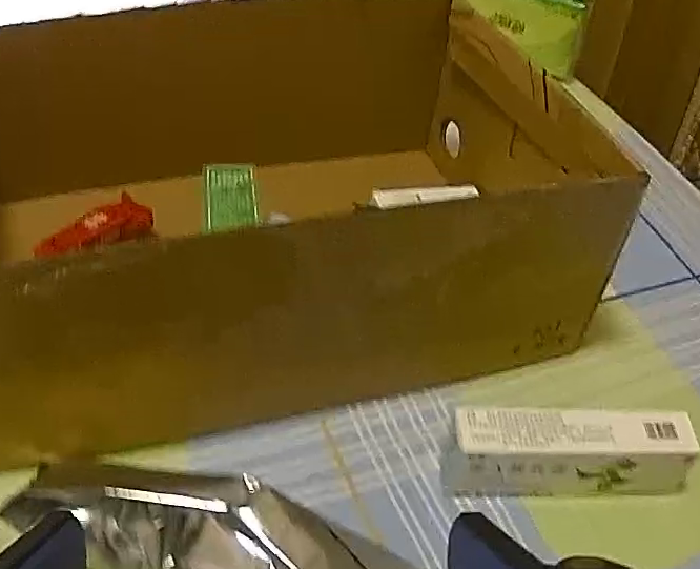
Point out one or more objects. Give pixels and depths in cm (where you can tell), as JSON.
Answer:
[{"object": "red packet", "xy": [94, 227]}, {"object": "open brown cardboard box", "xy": [278, 296], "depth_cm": 31.9}, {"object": "green card", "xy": [232, 196], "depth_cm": 41.8}, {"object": "white box", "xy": [419, 198]}, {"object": "long white carton", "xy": [572, 453], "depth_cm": 34.5}]

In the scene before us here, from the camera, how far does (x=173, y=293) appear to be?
0.297 m

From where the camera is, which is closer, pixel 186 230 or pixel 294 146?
pixel 186 230

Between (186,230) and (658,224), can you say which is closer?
(186,230)

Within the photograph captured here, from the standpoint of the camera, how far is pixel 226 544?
27.0 cm

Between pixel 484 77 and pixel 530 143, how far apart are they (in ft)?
0.194

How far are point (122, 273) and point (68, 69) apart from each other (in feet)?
0.684

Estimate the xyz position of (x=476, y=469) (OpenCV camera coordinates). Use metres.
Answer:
(0.059, 0.083, 0.347)

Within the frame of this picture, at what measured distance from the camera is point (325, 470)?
0.366 meters

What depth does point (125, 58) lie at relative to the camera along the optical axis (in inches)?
17.28

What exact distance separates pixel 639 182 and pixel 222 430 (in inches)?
9.25

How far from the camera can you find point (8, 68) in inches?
16.21

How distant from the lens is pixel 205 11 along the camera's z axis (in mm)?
438

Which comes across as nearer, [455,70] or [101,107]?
[101,107]

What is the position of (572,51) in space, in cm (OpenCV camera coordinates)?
(20.5, -21.3, 67.6)

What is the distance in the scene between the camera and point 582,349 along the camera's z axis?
0.450 metres

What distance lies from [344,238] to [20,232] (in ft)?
0.819

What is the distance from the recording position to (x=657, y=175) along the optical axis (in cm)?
61.3
